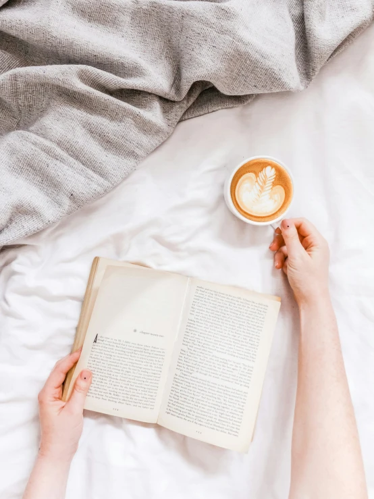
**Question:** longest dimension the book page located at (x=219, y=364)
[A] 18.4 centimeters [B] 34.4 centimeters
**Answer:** A

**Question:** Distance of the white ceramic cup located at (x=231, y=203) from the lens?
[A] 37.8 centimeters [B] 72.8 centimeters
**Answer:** B

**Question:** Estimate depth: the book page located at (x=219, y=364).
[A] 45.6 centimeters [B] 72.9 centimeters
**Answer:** B

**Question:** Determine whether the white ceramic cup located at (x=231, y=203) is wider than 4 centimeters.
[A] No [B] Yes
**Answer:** B

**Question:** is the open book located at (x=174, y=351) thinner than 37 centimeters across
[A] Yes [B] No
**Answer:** A

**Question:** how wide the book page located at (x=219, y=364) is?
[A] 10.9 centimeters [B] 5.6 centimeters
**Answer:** A

